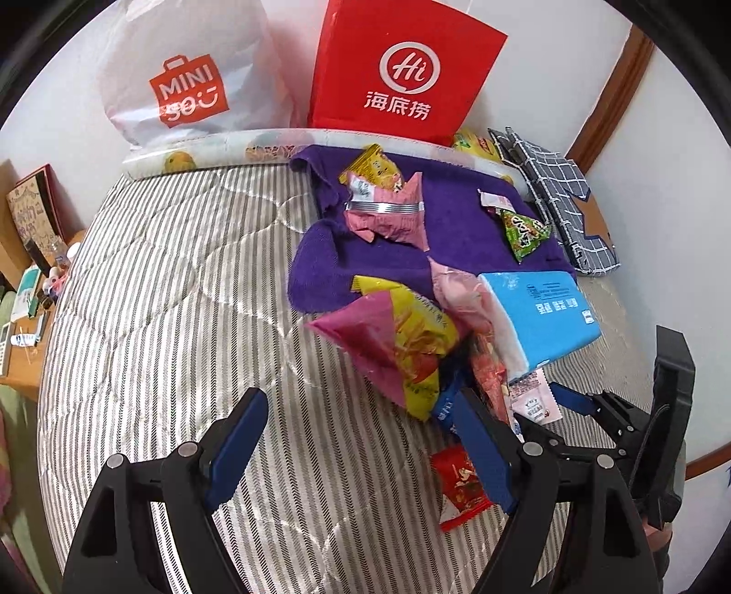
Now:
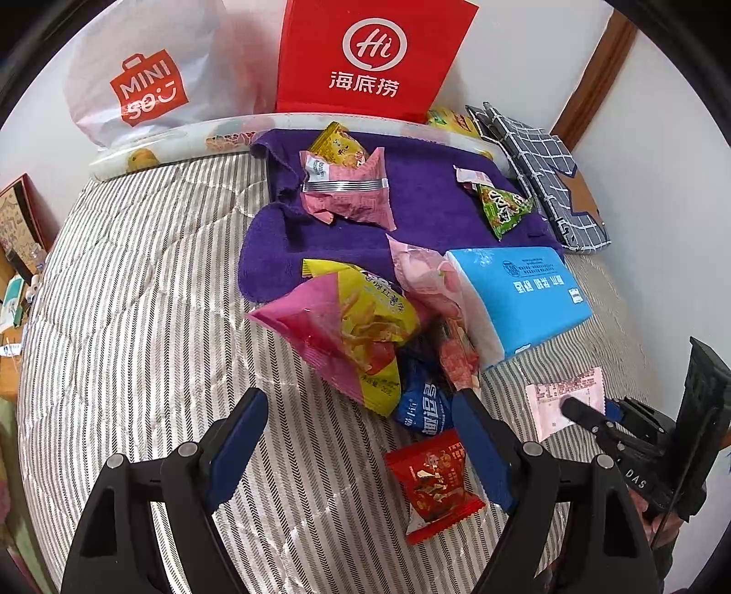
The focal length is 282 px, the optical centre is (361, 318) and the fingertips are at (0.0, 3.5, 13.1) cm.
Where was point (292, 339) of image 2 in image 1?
[346, 349]
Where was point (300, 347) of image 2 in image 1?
[353, 357]
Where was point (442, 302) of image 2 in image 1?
[476, 320]
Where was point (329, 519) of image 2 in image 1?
[369, 515]
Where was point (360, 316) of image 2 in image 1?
[411, 331]
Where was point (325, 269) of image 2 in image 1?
[376, 286]
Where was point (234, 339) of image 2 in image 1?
[282, 346]
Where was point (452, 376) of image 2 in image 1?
[484, 386]
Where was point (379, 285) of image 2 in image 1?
[426, 303]
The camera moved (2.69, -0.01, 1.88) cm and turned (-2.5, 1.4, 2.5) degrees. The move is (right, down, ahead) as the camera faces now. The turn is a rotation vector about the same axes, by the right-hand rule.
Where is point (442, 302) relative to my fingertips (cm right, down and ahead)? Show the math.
Match in image 1: (476, 320)
Lens distortion: too large to triangulate
Estimated depth: about 15.9 cm
Right of the camera = (x - centre x) * depth / focal length = (442 - 361) * 15.9 / 282 = 4.6 cm
Down from the camera = (y - centre y) * depth / focal length = (302 - 318) * 15.9 / 282 = -0.9 cm
Offset = (right, down, depth) - fingertips = (4.6, -0.9, 15.9) - (0.0, 3.5, 13.1) = (4.6, -4.4, 2.8) cm
Between the fingers? no
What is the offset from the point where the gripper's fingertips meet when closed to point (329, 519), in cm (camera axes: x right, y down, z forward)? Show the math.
Match in image 1: (369, 515)
Lens distortion: too large to triangulate
Estimated depth: about 13.9 cm
Right of the camera: about -2.0 cm
Down from the camera: about 12.3 cm
Offset = (right, down, depth) - fingertips = (-2.0, 12.3, 13.9) - (0.0, 3.5, 13.1) = (-2.0, 8.8, 0.8) cm
Between the fingers? no
